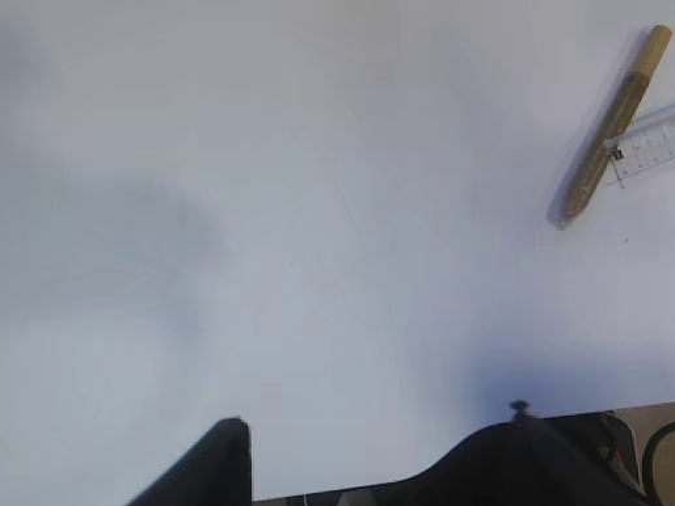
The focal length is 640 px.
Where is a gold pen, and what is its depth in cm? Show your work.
Pixel: (591, 169)
Edges: (561, 227), (665, 27)
Size in the image = √((665 - 561)² + (227 - 27)²) = 225 px
Real size ≈ 12.8 cm
Depth = focal length · real size / size in the image = 640 · 12.8 / 225 = 36.4 cm
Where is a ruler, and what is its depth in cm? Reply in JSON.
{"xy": [673, 136], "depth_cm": 38.4}
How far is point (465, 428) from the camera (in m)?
0.36
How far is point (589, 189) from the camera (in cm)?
36.6
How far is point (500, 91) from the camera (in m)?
0.37
